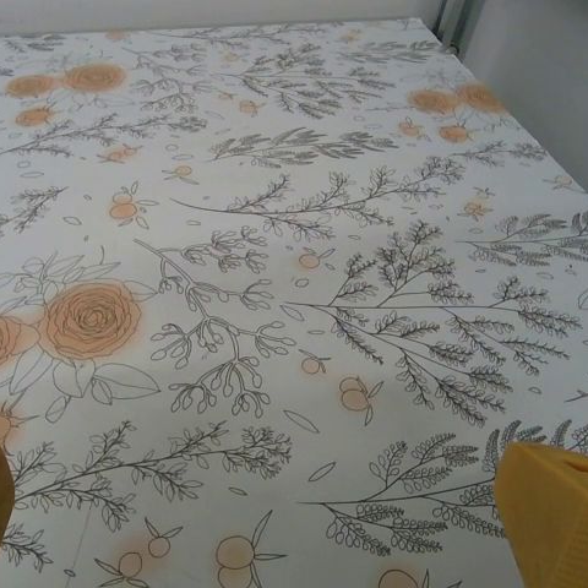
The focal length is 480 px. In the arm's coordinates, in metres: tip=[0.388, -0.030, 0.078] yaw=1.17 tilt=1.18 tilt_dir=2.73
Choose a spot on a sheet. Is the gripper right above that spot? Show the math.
Sheet: pixel (254, 284)
Where the gripper would land: (250, 553)
Offset right in the picture ~ 0.003 m
Offset up in the picture ~ 0.104 m
Picture right, in the arm's axes = (cos(yaw), sin(yaw)) = (cos(1.17), sin(1.17)) = (0.390, 0.921)
Picture up, in the arm's axes = (-sin(yaw), cos(yaw)) = (-0.921, 0.390)
Move = offset right * picture right + offset up * picture up = 0.003 * (0.390, 0.921) + 0.104 * (-0.921, 0.390) = (-0.095, 0.043) m
Goal = tip + move = (0.388, -0.030) + (-0.095, 0.043) = (0.293, 0.013) m
Distance to move = sqrt((-0.095)**2 + 0.043**2) = 0.104 m
Lined up (within 0.02 m)? 0.104 >= 0.02, so no
